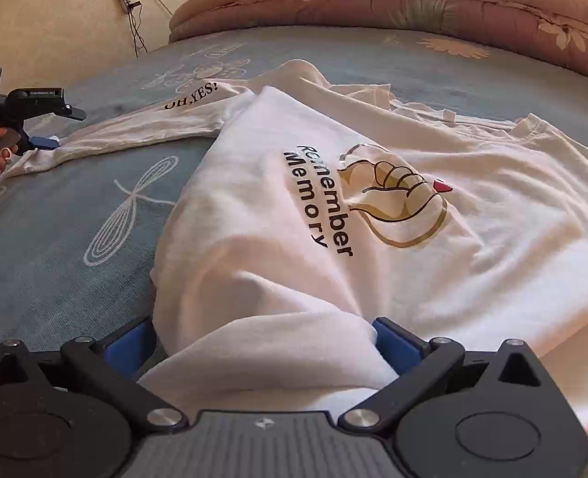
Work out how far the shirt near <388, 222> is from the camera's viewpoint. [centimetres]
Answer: Approximately 18.4 centimetres
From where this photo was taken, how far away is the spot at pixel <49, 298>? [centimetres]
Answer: Approximately 19.8 centimetres
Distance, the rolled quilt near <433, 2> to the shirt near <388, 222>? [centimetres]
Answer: Approximately 73.3 centimetres
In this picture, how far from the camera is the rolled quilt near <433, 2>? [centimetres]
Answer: Approximately 59.0 centimetres
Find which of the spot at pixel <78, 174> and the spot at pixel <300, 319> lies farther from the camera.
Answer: The spot at pixel <78, 174>
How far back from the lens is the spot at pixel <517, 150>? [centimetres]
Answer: Approximately 24.6 centimetres
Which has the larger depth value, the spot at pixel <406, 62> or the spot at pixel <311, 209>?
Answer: The spot at pixel <406, 62>
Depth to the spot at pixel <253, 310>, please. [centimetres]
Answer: Approximately 11.8 centimetres
